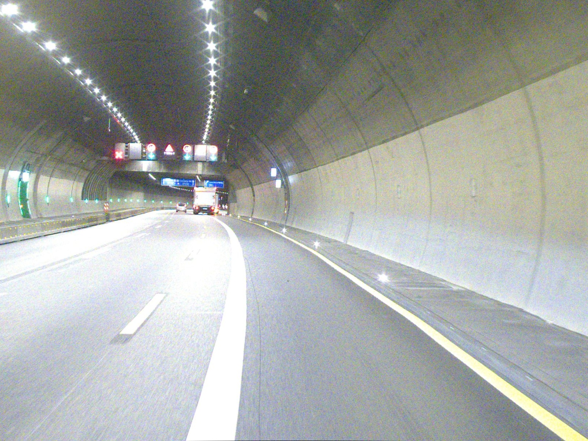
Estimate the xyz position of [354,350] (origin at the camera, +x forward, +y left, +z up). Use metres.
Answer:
(12.53, -0.60, -1.28)

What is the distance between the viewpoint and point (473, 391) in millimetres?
9814

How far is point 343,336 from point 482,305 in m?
3.87

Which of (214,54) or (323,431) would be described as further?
(214,54)

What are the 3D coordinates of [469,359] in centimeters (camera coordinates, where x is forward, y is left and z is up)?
(1175, -164, -128)

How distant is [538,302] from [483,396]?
720 cm

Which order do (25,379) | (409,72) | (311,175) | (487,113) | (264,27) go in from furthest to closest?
(311,175), (264,27), (409,72), (487,113), (25,379)

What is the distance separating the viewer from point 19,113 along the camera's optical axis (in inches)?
2451

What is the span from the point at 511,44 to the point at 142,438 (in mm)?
10552

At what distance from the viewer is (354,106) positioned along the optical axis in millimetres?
37018

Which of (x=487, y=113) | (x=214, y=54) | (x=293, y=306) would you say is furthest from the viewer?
(x=214, y=54)

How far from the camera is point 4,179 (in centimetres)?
6876

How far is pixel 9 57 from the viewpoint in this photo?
4874 cm

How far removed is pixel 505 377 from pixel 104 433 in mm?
3903

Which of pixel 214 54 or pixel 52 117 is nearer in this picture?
pixel 214 54

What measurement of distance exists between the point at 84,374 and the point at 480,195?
12863 millimetres

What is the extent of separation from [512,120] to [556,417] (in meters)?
10.4

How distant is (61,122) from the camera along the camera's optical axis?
75.7 m

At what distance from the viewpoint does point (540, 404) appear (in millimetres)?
9228

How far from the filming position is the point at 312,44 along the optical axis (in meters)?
34.8

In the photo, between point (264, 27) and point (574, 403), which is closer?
point (574, 403)

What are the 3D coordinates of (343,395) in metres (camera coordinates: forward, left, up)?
(9.79, -0.39, -1.35)

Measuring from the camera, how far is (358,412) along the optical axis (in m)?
8.92
